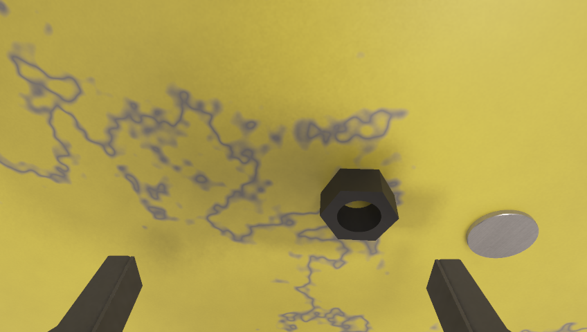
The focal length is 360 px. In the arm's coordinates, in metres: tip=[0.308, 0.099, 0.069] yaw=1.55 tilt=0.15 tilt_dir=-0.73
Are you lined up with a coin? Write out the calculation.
Coin: pixel (502, 234)
Where the gripper would land: (294, 205)
Offset right in the picture ≈ 0.065 m
Offset up in the picture ≈ -0.004 m
Picture right, in the arm's axes = (cos(yaw), sin(yaw)) = (cos(1.55), sin(1.55)) = (0.021, 1.000)
Picture up, in the arm's axes = (-sin(yaw), cos(yaw)) = (-1.000, 0.021)
Move = offset right * picture right + offset up * picture up = 0.065 * (0.021, 1.000) + (-0.004) * (-1.000, 0.021) = (0.005, 0.065) m
Target = tip + move = (0.308, 0.099) + (0.005, 0.065) = (0.313, 0.164) m
Distance to move = sqrt(0.005^2 + 0.065^2) = 0.065 m
Lined up (within 0.02 m)? 0.065 >= 0.02, so no
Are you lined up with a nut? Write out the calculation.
Nut: pixel (361, 217)
Where the gripper would land: (294, 205)
Offset right in the picture ≈ 0.021 m
Offset up in the picture ≈ 0.001 m
Picture right, in the arm's axes = (cos(yaw), sin(yaw)) = (cos(1.55), sin(1.55)) = (0.021, 1.000)
Picture up, in the arm's axes = (-sin(yaw), cos(yaw)) = (-1.000, 0.021)
Move = offset right * picture right + offset up * picture up = 0.021 * (0.021, 1.000) + 0.001 * (-1.000, 0.021) = (-0.001, 0.021) m
Target = tip + move = (0.308, 0.099) + (-0.001, 0.021) = (0.307, 0.120) m
Distance to move = sqrt((-0.001)^2 + 0.021^2) = 0.021 m
Lined up (within 0.02 m)? 0.021 >= 0.02, so no
